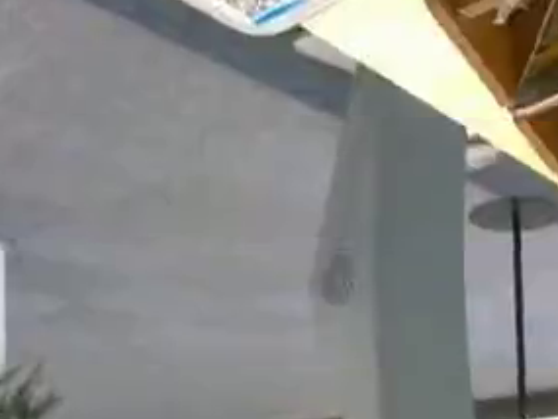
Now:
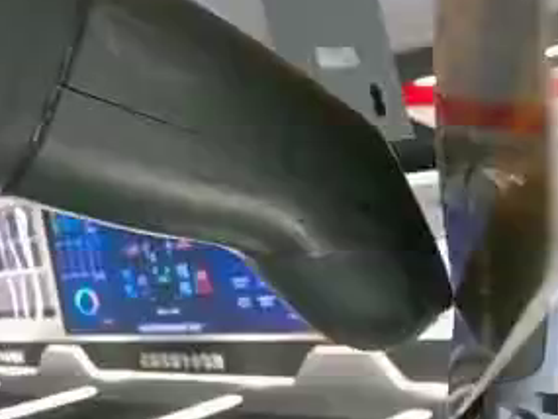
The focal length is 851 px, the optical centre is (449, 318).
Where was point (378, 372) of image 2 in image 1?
out of view
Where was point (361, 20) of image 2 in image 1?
out of view
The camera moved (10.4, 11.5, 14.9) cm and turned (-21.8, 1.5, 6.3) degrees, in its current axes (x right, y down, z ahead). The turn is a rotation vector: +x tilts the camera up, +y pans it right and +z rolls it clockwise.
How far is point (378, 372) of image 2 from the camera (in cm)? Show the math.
Same point in image 1: out of view, so can't triangulate
Depth by eye ≈ 627.6 cm
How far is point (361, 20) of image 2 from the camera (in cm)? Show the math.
Same point in image 1: out of view, so can't triangulate
Depth by eye ≈ 122.0 cm
